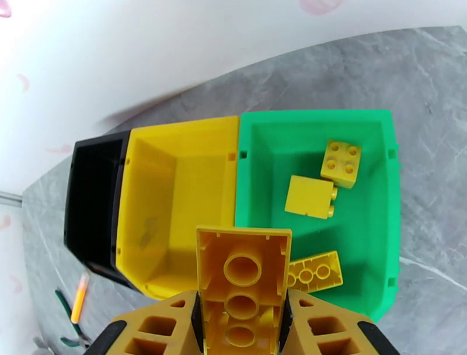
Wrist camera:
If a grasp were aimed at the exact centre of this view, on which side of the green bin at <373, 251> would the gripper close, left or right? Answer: left
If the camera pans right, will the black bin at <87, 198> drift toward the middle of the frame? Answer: no
